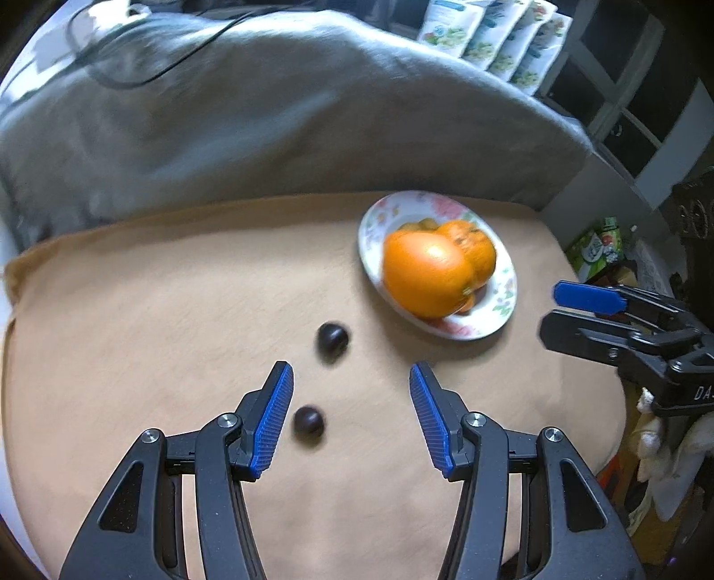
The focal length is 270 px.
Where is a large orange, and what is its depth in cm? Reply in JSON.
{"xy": [427, 275], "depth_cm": 18.4}
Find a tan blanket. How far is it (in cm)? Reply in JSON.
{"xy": [152, 321], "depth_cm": 17.8}
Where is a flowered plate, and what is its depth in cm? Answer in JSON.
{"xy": [494, 307], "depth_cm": 24.8}
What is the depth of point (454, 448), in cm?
6.5
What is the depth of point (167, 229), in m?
0.215
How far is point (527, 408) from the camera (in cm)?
21.5
